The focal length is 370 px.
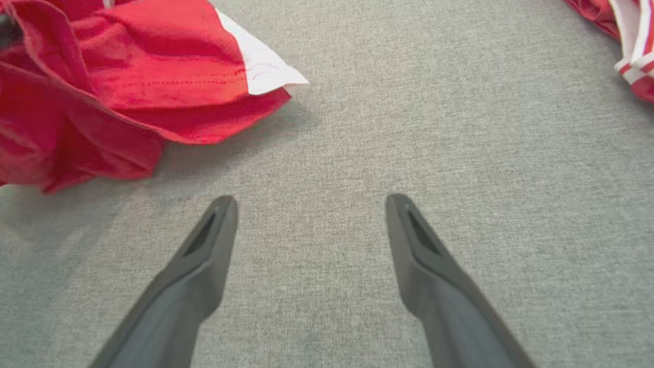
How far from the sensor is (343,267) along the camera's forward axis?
17.3cm

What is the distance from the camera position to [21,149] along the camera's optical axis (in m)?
0.182

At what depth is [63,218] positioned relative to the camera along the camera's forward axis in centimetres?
21.8

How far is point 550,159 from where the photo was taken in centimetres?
18.5

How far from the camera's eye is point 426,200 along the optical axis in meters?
0.184

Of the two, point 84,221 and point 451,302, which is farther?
point 84,221

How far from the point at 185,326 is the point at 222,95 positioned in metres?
0.147

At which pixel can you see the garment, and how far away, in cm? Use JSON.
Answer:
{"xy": [117, 79], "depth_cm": 18.6}

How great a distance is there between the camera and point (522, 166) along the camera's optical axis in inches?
7.29

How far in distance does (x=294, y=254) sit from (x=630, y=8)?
0.725 ft

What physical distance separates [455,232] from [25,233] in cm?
25.1

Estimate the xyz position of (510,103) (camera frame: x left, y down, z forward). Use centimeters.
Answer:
(-9.8, -4.4, 20.8)

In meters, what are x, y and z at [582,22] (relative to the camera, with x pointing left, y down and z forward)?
(-0.159, -0.101, 0.239)

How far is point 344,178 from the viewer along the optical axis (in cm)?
19.7

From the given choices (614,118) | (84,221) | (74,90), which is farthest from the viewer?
(84,221)

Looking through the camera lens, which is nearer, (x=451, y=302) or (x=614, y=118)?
(x=451, y=302)

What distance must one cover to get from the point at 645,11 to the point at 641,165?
0.081 meters

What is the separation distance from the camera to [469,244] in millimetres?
169
